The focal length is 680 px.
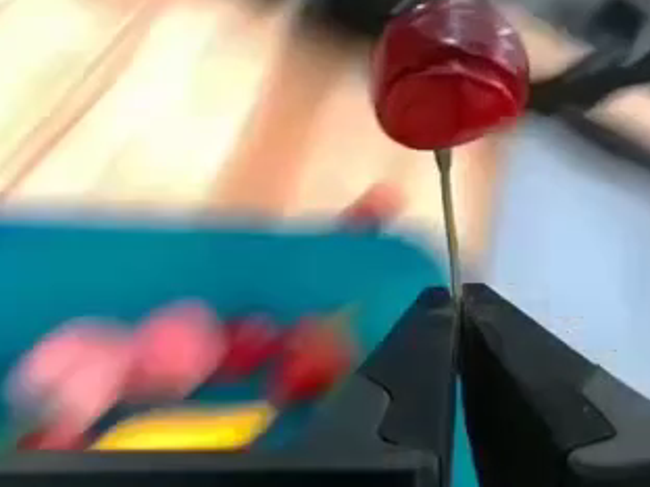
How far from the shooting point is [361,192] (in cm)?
39.5

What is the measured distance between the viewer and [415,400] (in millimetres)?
68

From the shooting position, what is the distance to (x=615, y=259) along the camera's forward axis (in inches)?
17.72

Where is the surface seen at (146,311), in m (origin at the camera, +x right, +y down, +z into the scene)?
(-0.065, 0.025, 0.259)

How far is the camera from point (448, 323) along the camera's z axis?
8.9cm

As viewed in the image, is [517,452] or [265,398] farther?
[265,398]

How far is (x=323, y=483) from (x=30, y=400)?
0.216 metres

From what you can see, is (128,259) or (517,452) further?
(128,259)

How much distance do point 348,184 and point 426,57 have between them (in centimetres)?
30.3

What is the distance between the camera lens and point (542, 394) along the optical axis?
6.8 cm

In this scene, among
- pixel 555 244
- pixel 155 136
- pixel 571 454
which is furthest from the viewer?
pixel 555 244

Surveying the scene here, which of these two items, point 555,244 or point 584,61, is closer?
point 555,244

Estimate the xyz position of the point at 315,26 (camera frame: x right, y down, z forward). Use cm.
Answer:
(-0.6, -16.1, 49.2)

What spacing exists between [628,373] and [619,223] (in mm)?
142

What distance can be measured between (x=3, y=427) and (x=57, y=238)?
2.33 inches

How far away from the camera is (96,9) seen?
1.325 feet

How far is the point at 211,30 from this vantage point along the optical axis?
43.8 cm

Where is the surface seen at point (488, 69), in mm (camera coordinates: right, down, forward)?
(23, -24, 90)

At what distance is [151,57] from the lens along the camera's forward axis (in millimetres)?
395

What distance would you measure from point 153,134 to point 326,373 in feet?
0.532

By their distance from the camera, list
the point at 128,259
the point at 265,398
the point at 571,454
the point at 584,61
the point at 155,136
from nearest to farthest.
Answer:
the point at 571,454 → the point at 128,259 → the point at 265,398 → the point at 155,136 → the point at 584,61

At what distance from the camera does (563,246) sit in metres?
0.436

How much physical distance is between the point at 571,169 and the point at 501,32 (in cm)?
44.2
